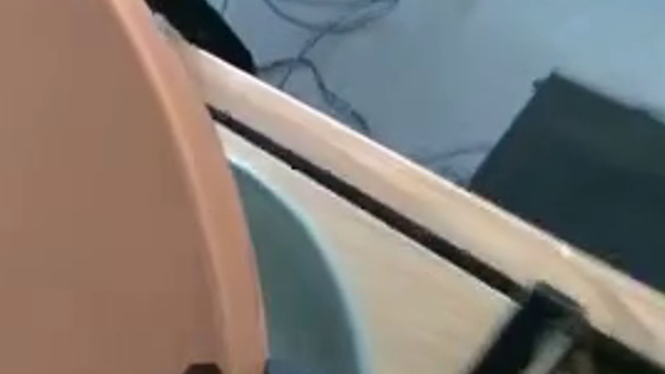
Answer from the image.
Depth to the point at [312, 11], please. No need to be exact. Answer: 1.50 metres
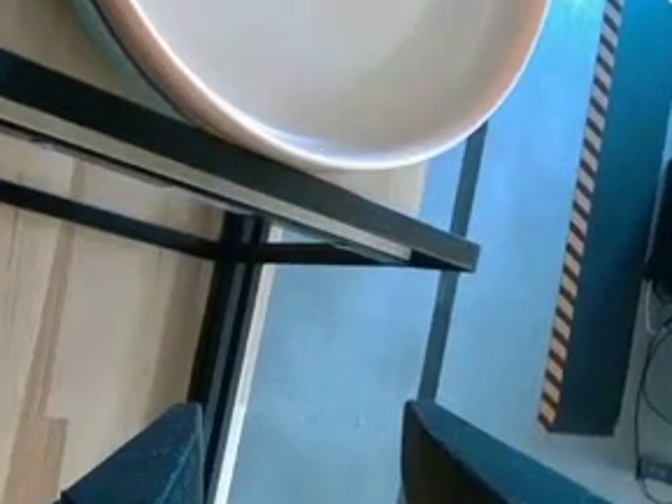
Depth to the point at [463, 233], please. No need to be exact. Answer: 2.02 metres
